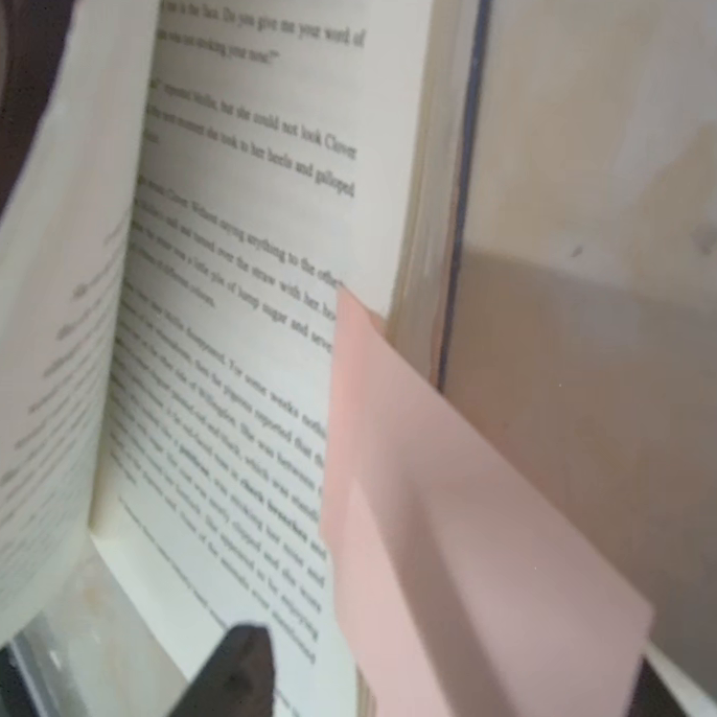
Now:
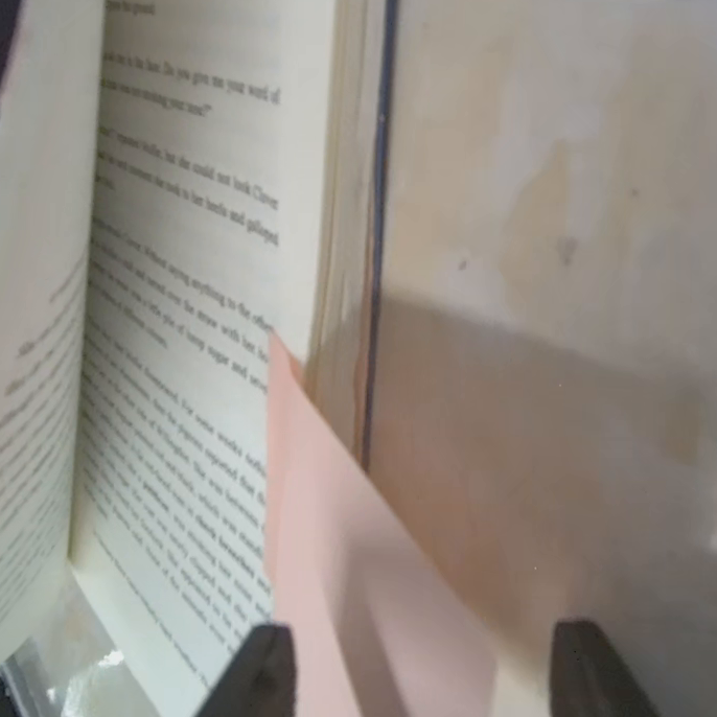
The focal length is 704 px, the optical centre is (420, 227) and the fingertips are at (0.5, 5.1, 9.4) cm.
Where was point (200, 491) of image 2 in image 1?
[247, 454]
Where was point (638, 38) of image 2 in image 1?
out of view
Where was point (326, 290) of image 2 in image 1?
[412, 239]
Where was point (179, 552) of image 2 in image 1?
[219, 517]
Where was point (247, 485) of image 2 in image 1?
[303, 447]
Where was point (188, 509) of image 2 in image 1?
[232, 473]
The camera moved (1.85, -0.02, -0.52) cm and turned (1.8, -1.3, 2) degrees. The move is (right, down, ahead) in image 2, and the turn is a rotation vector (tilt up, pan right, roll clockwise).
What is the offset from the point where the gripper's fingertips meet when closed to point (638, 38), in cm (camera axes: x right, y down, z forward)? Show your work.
In image 1: out of view, so can't triangulate
Estimated depth ≈ 8.2 cm
Right of the camera = (x - centre x) · depth / focal length = (638 - 420) · 8.2 / 704 = 2.5 cm
Down from the camera = (y - centre y) · depth / focal length = (38 - 227) · 8.2 / 704 = -2.2 cm
From the fingertips = (right, down, depth) - fingertips = (2.5, -2.2, 8.2) - (0.5, 5.1, 9.4) = (2.0, -7.3, -1.2) cm
Is that point where the fingertips would close? no
